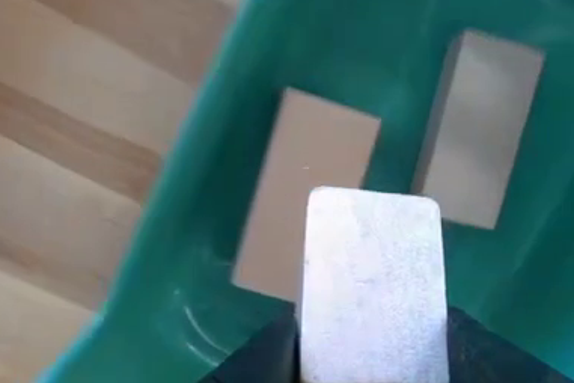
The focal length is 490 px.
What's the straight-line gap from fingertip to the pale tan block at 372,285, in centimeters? Distance is 1.4 centimeters.
